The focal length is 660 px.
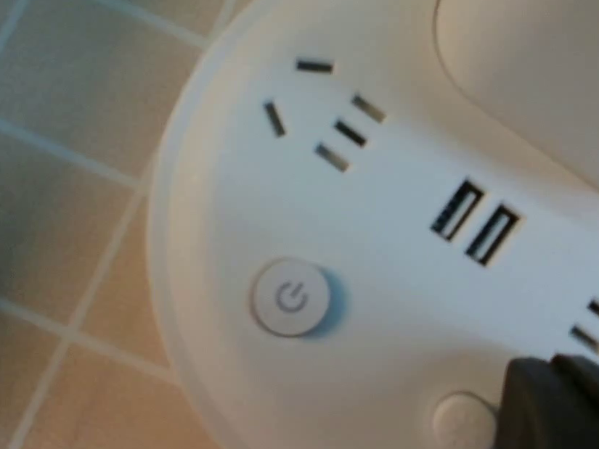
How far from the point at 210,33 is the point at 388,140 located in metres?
0.06

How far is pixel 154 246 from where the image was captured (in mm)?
134

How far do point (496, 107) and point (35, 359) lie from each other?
0.12 m

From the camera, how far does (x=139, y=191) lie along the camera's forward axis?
0.529ft

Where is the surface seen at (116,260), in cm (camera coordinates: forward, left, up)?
(15.9, 4.4, -0.9)

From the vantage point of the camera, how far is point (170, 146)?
136mm

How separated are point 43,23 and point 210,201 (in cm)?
7.2

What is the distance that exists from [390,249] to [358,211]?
0.01 metres

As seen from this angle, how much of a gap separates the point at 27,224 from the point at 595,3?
130 mm

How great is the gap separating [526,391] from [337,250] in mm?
44

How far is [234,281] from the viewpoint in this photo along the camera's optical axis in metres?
0.13

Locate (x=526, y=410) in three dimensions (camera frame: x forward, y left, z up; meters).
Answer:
(0.103, -0.035, -0.029)

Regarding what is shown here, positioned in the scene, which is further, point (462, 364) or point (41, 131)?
point (41, 131)

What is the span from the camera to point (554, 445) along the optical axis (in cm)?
8.9

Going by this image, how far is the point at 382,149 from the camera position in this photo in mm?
134

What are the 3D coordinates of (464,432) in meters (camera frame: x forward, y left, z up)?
(0.127, -0.032, -0.040)

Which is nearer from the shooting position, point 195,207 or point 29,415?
point 195,207

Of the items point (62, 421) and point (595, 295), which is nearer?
point (595, 295)

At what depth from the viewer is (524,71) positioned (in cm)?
11.5

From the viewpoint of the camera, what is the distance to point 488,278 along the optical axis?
13.2 cm

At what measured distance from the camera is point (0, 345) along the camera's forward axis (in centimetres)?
15.6
